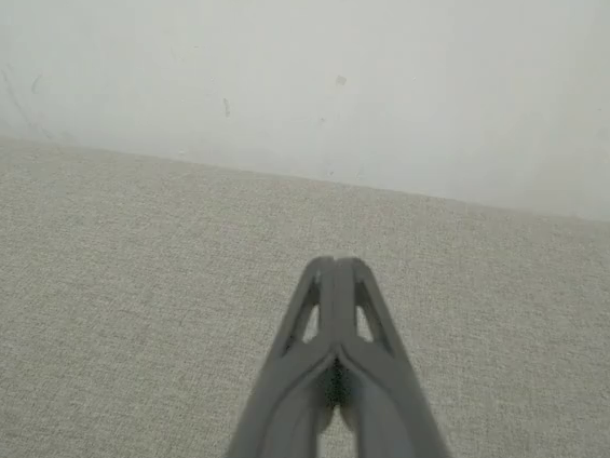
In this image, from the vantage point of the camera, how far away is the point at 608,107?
0.495 meters

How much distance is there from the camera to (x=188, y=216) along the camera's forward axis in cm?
38.6

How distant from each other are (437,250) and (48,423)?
25.0 centimetres

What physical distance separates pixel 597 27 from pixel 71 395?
0.495 m

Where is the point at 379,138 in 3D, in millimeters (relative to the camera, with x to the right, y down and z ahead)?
(80, -98, 571)

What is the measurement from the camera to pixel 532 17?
1.518 feet

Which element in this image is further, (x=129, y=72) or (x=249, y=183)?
(x=129, y=72)

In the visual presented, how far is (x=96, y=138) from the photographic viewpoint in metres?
0.653

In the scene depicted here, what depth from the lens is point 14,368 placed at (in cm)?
26.4

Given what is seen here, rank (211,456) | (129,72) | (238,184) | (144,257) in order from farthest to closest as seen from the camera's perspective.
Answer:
(129,72), (238,184), (144,257), (211,456)

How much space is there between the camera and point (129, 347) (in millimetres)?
277

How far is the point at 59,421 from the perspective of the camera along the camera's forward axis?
24.3 cm

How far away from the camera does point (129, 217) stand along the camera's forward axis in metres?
0.381

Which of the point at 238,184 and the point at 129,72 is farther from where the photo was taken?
the point at 129,72

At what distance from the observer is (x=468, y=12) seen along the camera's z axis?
47.2 centimetres

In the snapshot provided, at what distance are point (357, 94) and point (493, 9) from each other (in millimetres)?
154

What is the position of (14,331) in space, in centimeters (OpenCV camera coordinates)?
(-14.9, 5.2, 28.4)

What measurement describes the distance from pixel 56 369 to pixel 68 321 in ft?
0.108

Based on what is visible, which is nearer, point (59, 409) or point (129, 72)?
point (59, 409)

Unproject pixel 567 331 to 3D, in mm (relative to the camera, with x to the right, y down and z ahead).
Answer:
(155, 61, 307)

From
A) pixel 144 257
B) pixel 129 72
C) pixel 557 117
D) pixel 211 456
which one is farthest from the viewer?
pixel 129 72

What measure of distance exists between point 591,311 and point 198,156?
456mm

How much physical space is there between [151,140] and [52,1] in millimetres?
176
